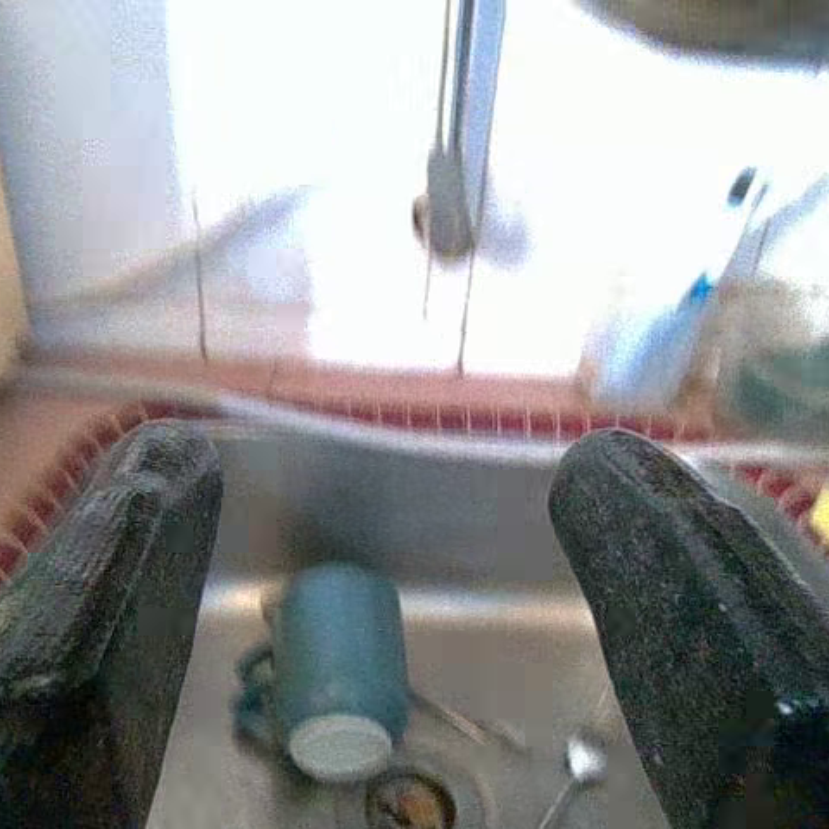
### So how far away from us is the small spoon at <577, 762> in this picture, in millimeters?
399 mm

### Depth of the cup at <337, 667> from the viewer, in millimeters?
373 mm

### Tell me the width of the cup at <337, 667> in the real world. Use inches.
4 in

